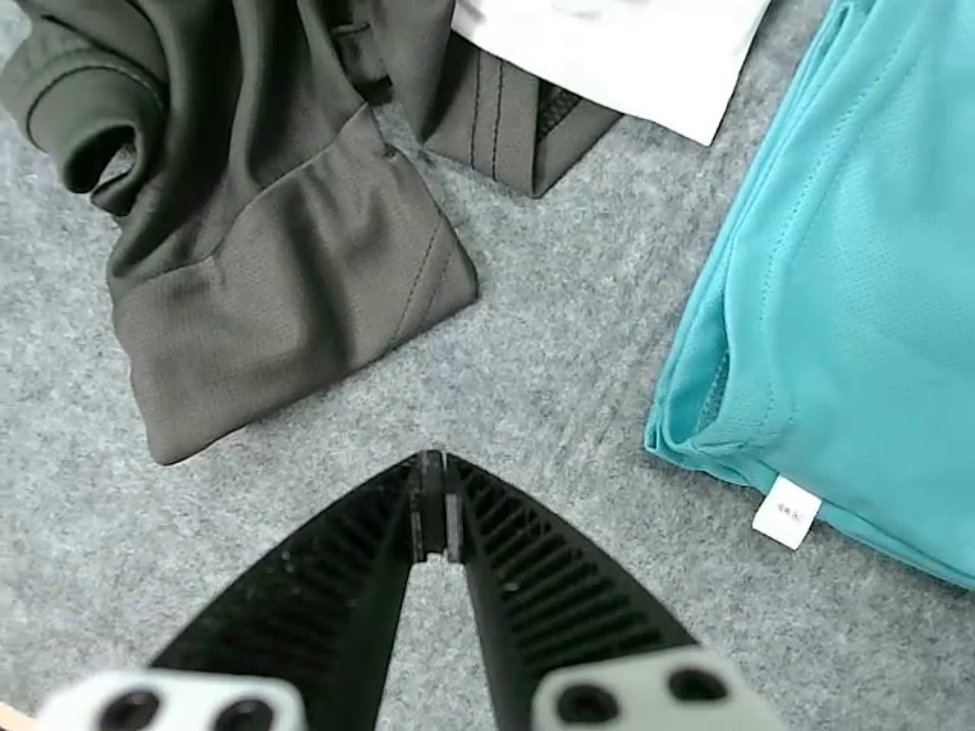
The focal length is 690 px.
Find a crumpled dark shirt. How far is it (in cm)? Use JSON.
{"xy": [261, 227], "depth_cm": 17.9}
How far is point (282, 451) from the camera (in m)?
0.212
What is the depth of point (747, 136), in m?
0.190
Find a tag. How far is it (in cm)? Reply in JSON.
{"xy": [788, 509], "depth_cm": 18.6}
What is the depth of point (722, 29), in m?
0.180
